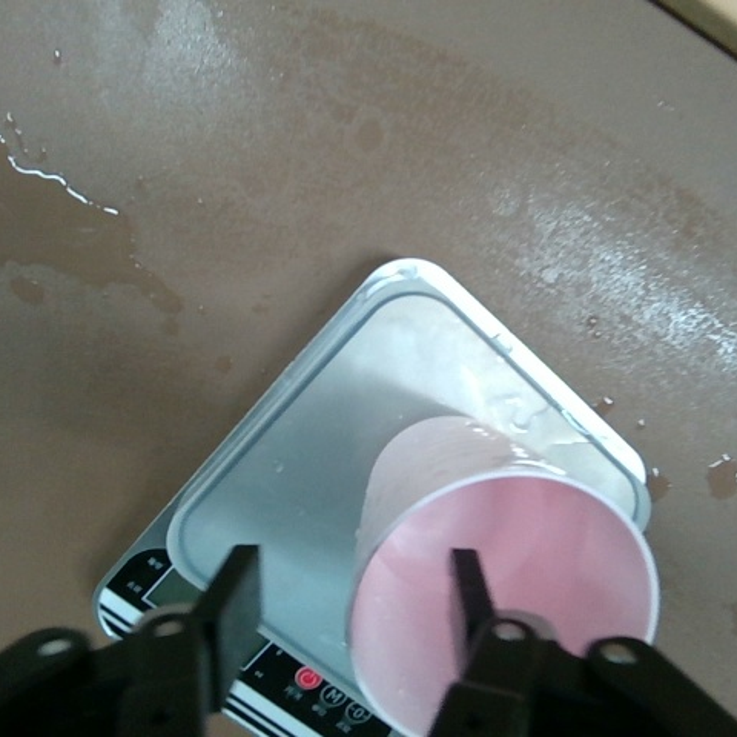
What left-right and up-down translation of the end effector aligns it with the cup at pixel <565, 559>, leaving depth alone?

Right: 6.6 centimeters, up: 0.1 centimeters.

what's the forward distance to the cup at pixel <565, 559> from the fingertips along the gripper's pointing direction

2.6 centimeters.

